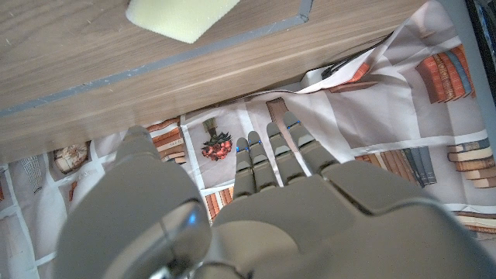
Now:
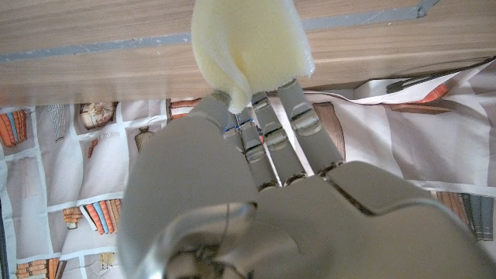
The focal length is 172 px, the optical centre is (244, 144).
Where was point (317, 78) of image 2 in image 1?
[262, 80]
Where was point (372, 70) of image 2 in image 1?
[305, 63]
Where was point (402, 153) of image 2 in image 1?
[346, 127]
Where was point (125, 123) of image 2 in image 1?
[100, 159]
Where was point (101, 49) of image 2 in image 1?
[57, 97]
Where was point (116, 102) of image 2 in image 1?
[89, 141]
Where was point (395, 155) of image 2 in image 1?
[341, 130]
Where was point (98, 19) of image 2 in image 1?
[47, 75]
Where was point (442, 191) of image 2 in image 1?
[384, 151]
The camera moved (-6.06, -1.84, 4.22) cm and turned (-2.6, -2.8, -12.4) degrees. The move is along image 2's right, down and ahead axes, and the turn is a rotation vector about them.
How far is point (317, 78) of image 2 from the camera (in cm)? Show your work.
Same point in image 1: (262, 80)
Lens distortion: small, but non-square pixels can throw off triangulation
Depth: about 37.3 cm
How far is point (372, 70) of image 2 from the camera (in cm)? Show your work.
Same point in image 1: (305, 63)
Lens distortion: small, but non-square pixels can throw off triangulation
Depth: about 33.7 cm
